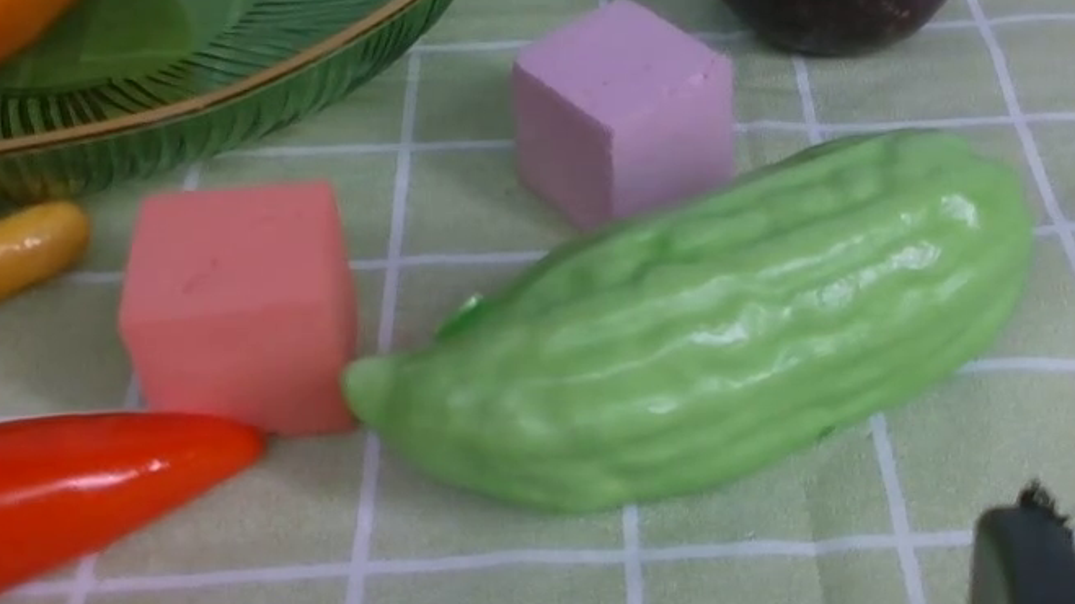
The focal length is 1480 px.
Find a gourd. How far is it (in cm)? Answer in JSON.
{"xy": [746, 317], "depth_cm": 24.8}
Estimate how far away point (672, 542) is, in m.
0.27
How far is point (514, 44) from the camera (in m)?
0.38
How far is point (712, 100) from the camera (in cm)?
31.3
